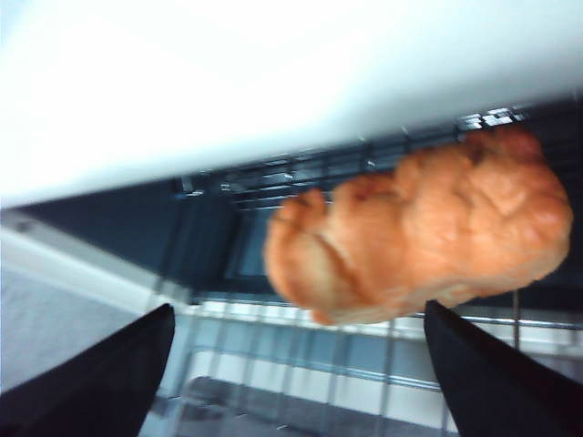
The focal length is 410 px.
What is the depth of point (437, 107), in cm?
7.4
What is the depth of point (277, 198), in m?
0.316
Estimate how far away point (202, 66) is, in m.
0.081
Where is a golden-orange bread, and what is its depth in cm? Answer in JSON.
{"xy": [468, 220], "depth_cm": 12.6}
